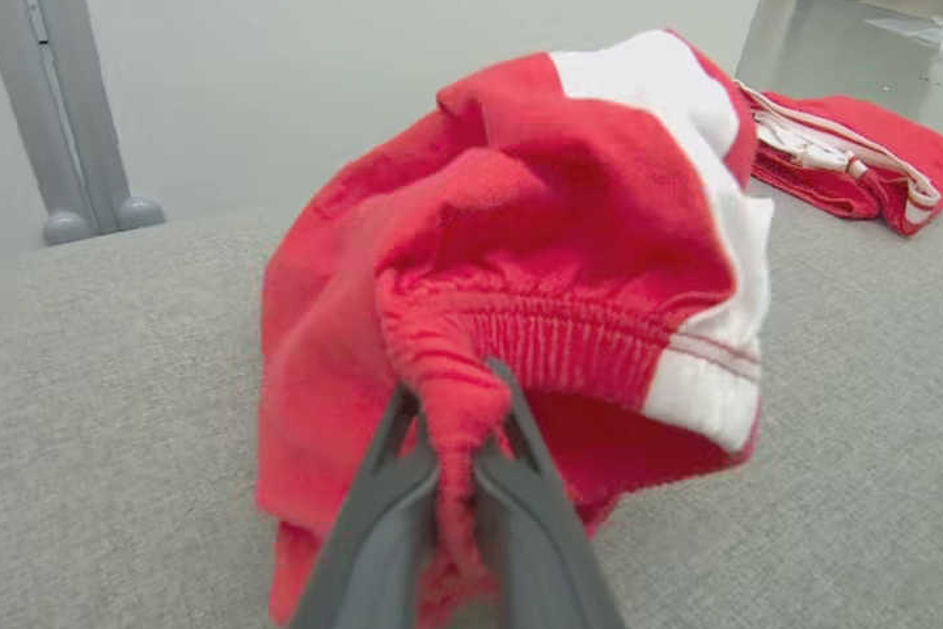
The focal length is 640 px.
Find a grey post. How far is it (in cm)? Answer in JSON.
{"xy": [49, 63], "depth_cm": 52.2}
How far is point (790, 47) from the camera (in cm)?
248.7
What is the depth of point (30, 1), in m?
0.49
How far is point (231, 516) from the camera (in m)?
0.18
